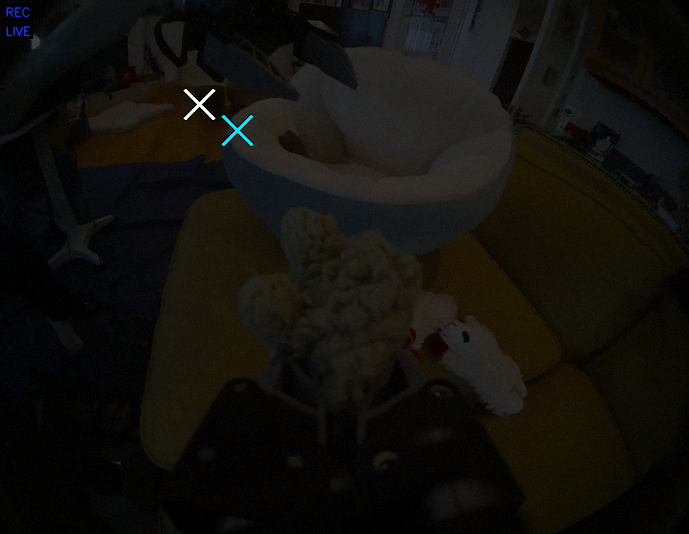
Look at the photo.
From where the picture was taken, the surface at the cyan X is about 15.1in away.
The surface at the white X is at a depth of 103.8in.
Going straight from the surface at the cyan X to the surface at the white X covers 121.5in.
